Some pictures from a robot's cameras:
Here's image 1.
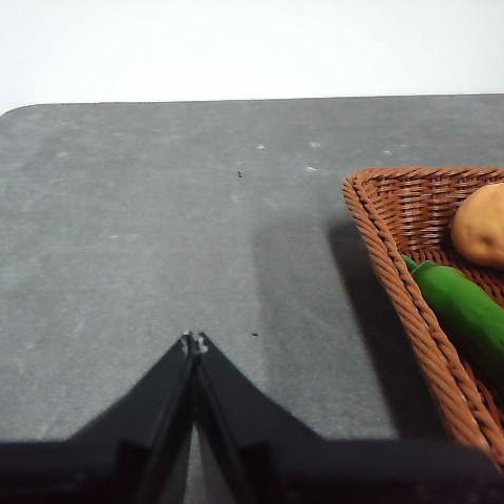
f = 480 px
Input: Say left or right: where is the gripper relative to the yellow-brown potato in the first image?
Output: Left
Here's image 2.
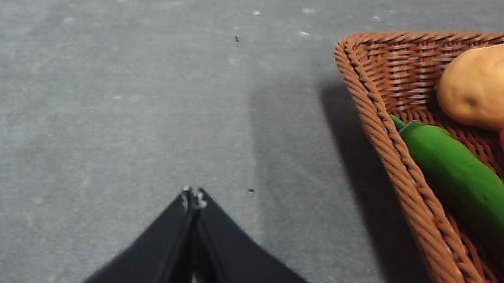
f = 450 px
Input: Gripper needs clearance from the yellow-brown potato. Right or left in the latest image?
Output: Left
